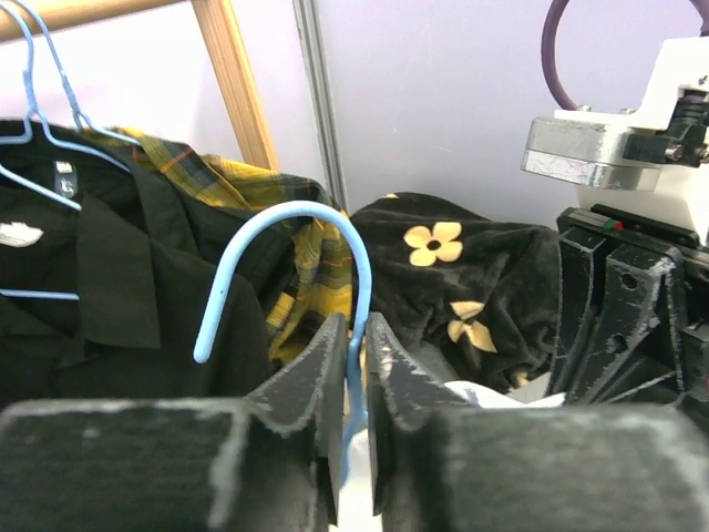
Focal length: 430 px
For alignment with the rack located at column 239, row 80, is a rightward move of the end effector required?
No

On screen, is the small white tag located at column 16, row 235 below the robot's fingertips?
No

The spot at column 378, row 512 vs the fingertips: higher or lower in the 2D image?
Lower

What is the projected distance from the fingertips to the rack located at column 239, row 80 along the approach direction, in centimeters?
39.9 cm

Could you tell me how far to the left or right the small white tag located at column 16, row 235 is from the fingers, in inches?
11.0 in left

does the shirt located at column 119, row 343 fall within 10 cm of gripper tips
No

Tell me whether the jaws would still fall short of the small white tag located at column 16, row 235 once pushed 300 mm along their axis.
No

